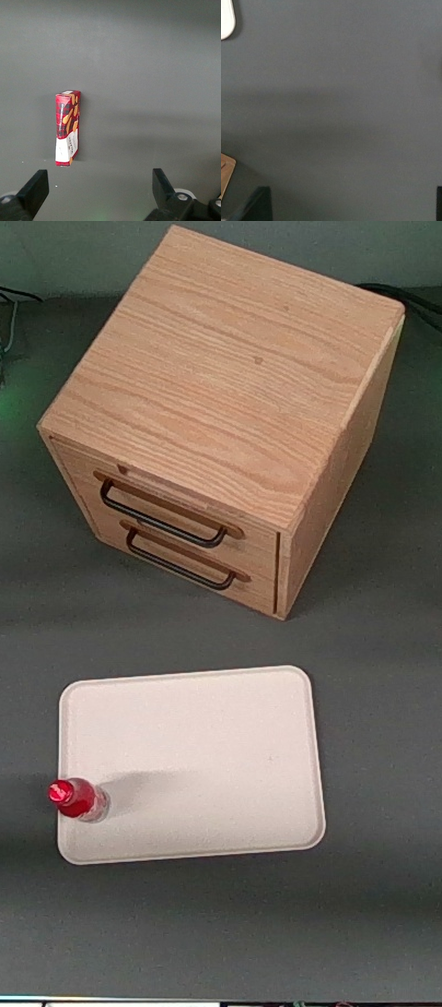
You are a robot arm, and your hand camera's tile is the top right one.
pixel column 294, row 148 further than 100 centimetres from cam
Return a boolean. False
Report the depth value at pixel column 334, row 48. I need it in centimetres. 48.9 centimetres
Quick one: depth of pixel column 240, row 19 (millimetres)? 498 millimetres
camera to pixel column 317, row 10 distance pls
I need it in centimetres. 47.1 centimetres
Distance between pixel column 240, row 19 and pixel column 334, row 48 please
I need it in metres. 0.170 metres
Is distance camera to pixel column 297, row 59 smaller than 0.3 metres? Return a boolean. False
